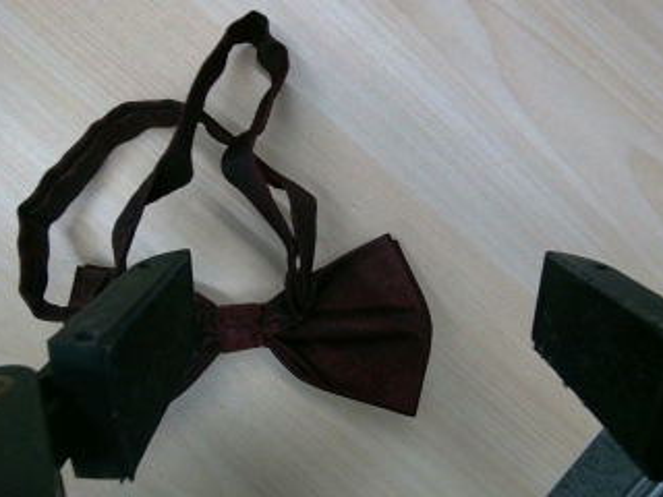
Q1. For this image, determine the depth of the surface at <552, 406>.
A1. About 16.7 cm from the camera.

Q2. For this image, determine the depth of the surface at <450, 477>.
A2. About 16.6 cm from the camera.

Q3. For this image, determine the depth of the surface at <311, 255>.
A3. About 15.5 cm from the camera.

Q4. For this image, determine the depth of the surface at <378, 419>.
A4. About 16.5 cm from the camera.

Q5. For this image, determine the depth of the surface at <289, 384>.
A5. About 16.4 cm from the camera.

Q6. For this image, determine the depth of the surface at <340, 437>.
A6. About 16.5 cm from the camera.

